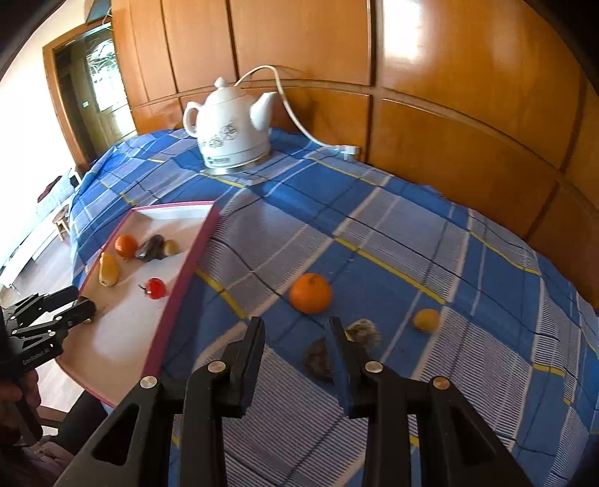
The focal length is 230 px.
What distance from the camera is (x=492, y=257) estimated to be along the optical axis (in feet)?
0.860

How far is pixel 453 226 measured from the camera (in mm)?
305

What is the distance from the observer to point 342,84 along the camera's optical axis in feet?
1.160

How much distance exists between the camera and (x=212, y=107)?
0.346 m

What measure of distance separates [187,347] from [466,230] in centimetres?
42.7

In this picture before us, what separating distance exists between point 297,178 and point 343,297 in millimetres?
236

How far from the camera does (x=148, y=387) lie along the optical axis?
6.0cm

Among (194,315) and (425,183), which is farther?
(425,183)

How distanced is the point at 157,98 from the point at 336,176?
3.317 feet

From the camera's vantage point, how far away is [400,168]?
0.406m

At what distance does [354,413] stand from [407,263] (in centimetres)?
24.6

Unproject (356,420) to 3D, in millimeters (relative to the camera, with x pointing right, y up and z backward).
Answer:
(56, -143, -165)

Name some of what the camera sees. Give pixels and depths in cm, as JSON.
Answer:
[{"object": "pink-rimmed white tray", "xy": [180, 281], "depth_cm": 23.8}, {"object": "small red tomato", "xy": [155, 287], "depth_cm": 23.6}, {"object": "blue checked tablecloth", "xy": [431, 232], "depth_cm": 30.0}, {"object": "small yellow fruit", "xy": [426, 320], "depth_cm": 20.4}, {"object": "fuzzy brown fruit", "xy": [362, 332], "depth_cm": 19.1}, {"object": "white electric kettle", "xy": [230, 129], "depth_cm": 36.3}]

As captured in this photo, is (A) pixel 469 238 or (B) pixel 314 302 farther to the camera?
(A) pixel 469 238

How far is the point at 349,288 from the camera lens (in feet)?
0.837

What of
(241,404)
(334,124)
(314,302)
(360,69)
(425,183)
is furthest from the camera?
(334,124)

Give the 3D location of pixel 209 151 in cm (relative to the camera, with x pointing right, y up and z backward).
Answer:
(-16.9, 21.8, -39.6)

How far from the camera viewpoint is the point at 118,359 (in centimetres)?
19.7
